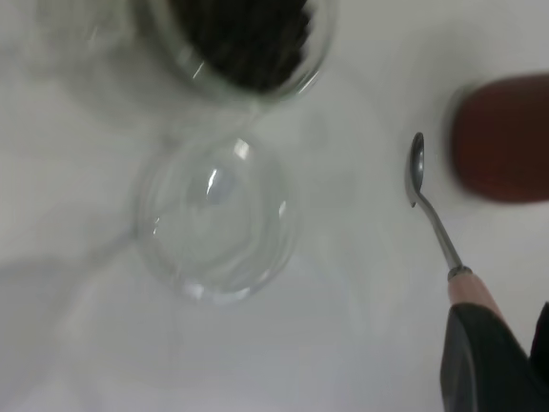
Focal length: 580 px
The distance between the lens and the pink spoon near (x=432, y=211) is 43.0 cm.
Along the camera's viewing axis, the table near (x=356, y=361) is 37.7 cm out.
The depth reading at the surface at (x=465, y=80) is 46.0 cm.
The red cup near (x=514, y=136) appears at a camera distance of 39.3 cm.
